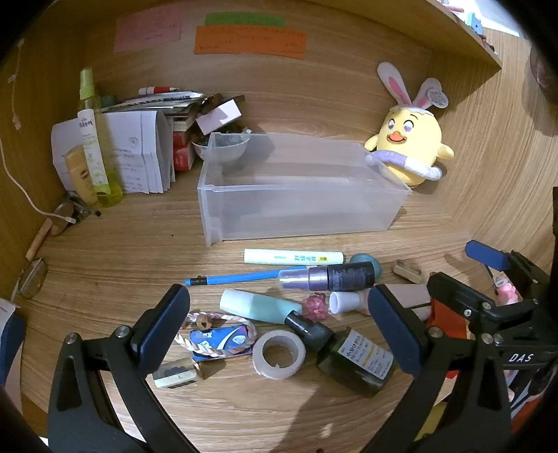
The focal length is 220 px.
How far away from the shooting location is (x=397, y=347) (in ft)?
0.215

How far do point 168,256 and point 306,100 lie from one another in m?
0.383

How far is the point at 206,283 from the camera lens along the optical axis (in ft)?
0.639

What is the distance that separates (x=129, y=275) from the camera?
18.7 cm

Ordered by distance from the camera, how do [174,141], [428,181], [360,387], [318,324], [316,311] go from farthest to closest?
[428,181] → [174,141] → [316,311] → [318,324] → [360,387]

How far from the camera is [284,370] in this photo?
124 mm

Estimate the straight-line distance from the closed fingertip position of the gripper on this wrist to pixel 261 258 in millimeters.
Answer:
88

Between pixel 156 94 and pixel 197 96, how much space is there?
12.7cm

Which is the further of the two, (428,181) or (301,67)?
(428,181)

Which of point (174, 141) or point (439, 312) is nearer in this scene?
point (439, 312)

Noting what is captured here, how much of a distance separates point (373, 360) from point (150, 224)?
0.286 metres

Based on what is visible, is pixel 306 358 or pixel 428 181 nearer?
pixel 306 358

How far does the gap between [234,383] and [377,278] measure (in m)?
0.174

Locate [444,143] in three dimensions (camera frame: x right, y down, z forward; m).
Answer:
(0.371, -0.183, 0.347)

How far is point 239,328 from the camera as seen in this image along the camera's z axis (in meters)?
0.162

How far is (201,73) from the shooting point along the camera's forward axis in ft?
1.020

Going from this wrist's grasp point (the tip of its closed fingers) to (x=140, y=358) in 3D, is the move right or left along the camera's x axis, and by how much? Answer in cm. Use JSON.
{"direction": "left", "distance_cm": 4.8}

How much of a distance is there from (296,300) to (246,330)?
58 millimetres

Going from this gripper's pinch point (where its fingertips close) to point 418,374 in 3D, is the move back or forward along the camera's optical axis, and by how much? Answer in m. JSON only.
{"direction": "back", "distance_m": 0.084}

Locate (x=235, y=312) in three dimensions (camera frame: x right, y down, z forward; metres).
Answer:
(-0.037, 0.075, 0.172)

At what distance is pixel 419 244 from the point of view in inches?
10.95

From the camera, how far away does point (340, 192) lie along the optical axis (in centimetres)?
22.0

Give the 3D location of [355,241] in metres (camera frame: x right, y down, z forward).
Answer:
(0.100, 0.021, 0.268)

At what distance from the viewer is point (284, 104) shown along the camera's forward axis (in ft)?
1.264

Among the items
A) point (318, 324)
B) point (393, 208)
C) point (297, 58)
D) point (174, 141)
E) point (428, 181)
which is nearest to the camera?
point (318, 324)

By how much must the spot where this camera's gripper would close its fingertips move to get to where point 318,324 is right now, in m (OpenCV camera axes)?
(0.031, 0.041, 0.020)

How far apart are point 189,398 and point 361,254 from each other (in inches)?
8.69
